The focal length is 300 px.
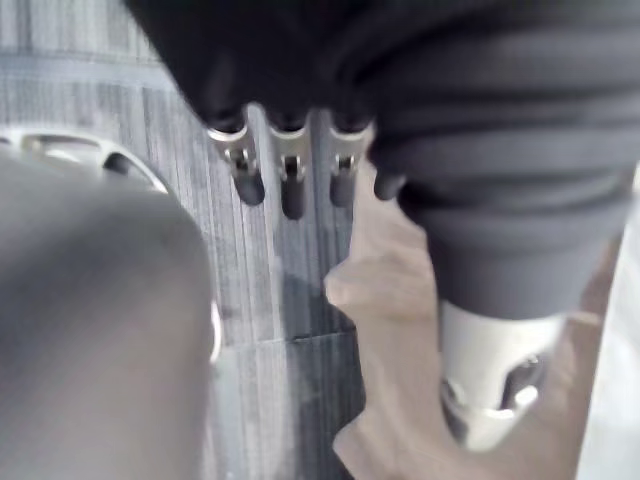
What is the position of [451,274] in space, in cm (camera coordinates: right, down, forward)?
(3.1, 0.7, 7.7)

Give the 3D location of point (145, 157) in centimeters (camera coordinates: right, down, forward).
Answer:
(-28.6, -14.2, 47.5)

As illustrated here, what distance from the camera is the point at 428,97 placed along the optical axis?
0.177ft

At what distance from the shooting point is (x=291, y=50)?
0.064 meters

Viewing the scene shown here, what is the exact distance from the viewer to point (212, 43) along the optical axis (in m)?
0.067

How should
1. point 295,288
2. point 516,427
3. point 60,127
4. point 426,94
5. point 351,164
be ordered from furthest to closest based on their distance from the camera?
point 295,288
point 60,127
point 516,427
point 351,164
point 426,94

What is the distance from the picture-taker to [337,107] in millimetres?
75

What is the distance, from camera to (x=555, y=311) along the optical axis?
0.230 feet

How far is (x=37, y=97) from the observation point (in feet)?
1.366

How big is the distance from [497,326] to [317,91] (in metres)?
0.073

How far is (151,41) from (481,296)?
9.9 centimetres

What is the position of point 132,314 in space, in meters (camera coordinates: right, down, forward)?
(-0.099, 0.033, 0.154)

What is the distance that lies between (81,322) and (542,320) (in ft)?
0.547

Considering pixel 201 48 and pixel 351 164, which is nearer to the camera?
pixel 201 48

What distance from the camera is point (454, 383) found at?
9.0cm

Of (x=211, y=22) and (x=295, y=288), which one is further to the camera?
(x=295, y=288)

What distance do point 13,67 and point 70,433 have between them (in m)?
0.542

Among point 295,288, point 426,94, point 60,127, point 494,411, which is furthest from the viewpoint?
point 295,288

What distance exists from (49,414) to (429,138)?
148 millimetres

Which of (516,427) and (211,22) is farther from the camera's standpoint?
(516,427)

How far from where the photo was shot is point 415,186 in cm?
6.8

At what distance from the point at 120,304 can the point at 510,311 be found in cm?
16.6

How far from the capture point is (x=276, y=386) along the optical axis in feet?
2.046
